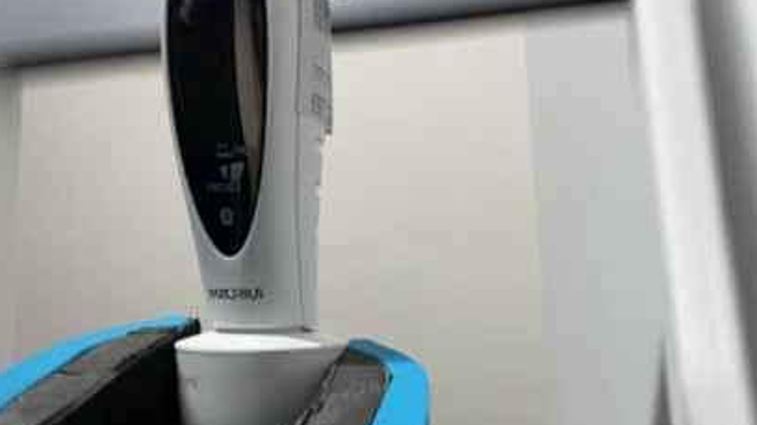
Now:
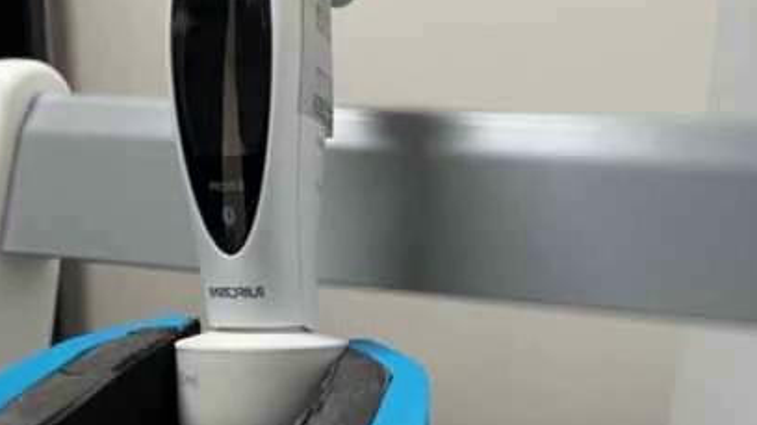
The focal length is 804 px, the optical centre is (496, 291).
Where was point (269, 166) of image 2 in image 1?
moved
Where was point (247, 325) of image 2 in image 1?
moved
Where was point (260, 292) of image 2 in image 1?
moved
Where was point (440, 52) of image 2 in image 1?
hidden
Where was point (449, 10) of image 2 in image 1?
hidden
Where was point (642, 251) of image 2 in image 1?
out of view
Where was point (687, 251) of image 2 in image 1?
out of view
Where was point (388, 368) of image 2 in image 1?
on the gripper
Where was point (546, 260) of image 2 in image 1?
out of view
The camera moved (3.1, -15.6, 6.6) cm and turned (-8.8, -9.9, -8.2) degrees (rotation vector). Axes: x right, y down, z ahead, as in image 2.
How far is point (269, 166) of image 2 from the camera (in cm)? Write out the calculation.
Match in image 1: it moved, so can't triangulate
Depth ≈ 12.4 cm
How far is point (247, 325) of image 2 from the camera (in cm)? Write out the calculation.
Match in image 1: it moved, so can't triangulate
Depth ≈ 12.7 cm
